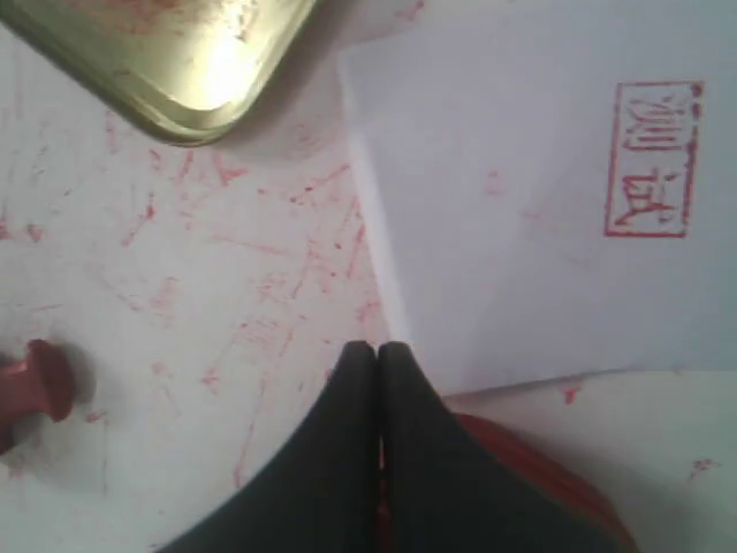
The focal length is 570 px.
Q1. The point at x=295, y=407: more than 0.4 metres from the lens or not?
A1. no

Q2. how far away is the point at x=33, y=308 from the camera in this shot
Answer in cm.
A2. That's 20.0 centimetres.

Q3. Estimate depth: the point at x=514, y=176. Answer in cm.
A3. 16.1 centimetres from the camera.

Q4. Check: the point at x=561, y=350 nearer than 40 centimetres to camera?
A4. yes

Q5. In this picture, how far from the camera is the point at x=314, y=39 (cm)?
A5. 16.7 centimetres, roughly.

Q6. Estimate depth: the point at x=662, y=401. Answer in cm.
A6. I'd say 16.0 centimetres.

